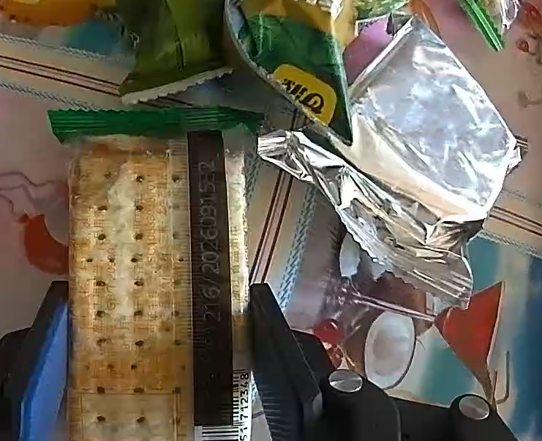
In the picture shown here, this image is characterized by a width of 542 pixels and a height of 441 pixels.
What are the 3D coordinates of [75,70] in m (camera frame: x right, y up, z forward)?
(-0.066, 0.052, 0.138)

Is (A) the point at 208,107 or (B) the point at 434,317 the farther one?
(B) the point at 434,317

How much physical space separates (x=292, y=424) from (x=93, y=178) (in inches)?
3.06

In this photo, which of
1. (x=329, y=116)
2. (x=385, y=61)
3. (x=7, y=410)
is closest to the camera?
(x=7, y=410)

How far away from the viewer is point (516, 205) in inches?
6.34

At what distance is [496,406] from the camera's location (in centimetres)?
14.4

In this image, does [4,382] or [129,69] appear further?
[129,69]

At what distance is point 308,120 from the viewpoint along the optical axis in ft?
0.392

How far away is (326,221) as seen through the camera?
0.144m

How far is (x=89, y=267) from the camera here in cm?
10.5

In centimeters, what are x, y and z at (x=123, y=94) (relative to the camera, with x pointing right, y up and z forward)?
(-4.3, 3.8, 12.5)

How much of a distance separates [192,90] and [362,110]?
5.7 centimetres

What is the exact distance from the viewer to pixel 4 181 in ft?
0.413

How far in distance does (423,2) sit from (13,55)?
171 mm

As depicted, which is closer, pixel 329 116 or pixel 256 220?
pixel 329 116

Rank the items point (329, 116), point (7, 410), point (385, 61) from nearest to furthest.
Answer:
point (7, 410) → point (329, 116) → point (385, 61)

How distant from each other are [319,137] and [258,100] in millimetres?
37

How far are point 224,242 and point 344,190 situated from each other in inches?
1.42

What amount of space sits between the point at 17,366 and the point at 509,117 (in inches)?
7.57

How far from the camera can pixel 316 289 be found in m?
0.139

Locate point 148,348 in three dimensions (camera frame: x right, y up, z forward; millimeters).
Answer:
(-28, -31, 103)

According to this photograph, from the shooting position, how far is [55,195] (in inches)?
5.07

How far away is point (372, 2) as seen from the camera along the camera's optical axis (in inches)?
4.65
